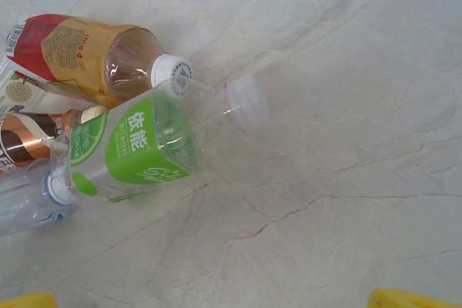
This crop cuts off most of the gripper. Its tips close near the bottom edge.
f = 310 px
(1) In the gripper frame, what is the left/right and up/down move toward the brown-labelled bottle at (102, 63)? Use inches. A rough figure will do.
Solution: Left 3 inches and up 2 inches
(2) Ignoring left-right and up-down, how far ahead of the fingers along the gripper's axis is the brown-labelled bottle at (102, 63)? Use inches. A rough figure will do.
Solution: ~7 inches
